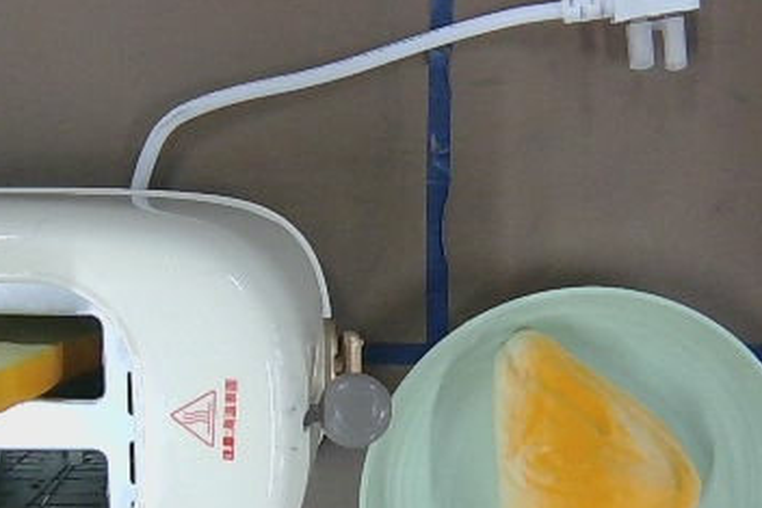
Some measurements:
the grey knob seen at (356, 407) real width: 0.02 meters
